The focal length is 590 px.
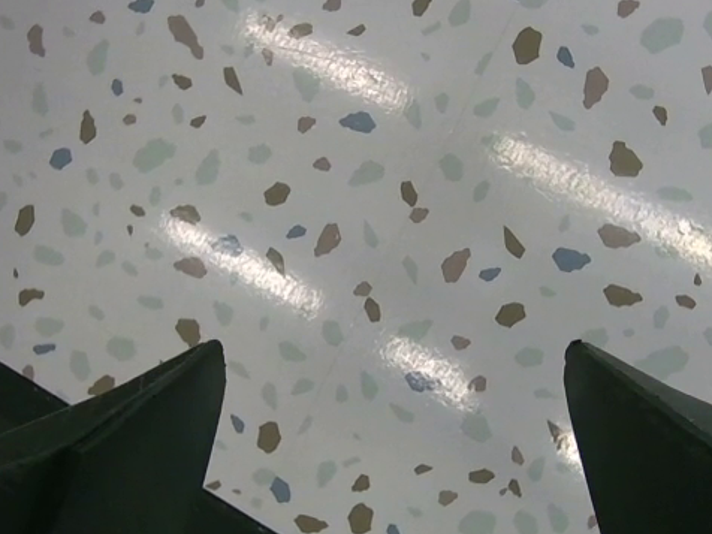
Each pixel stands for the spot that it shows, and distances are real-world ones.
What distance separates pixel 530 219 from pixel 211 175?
0.596 feet

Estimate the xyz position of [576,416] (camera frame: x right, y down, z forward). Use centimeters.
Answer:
(5.2, 3.5, 13.5)

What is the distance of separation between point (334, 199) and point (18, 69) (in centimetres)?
21.7

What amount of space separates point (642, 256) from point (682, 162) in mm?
51

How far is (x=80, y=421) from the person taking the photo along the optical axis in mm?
95

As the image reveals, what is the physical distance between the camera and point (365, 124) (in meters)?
0.324

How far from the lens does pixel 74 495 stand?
0.082m

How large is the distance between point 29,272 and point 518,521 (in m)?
0.329

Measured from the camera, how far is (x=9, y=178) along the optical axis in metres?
0.381

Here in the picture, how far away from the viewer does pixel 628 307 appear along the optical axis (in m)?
0.294

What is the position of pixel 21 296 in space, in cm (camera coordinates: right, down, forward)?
(-21.0, 1.9, 38.2)

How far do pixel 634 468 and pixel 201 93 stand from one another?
1.028 feet

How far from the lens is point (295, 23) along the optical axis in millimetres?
332

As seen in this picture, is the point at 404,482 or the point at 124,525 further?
the point at 404,482

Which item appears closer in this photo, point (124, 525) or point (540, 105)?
point (124, 525)

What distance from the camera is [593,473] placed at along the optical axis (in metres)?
0.123

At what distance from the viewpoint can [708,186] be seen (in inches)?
11.12

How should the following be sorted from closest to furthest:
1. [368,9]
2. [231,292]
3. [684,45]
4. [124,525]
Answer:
1. [124,525]
2. [684,45]
3. [368,9]
4. [231,292]

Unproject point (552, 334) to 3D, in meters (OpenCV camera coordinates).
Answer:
(0.104, 0.036, 0.304)

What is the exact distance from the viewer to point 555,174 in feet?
0.986

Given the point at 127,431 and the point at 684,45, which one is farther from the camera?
the point at 684,45

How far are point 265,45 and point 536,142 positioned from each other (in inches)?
6.28

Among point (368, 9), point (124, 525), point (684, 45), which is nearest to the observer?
point (124, 525)
